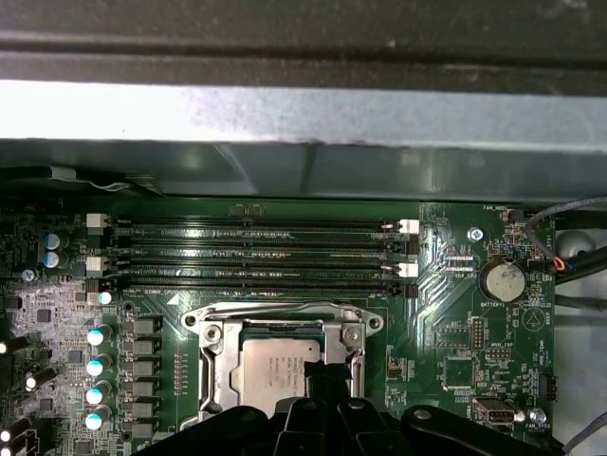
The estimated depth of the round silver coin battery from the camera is 19.0 cm.
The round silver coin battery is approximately 2.0 cm in width.
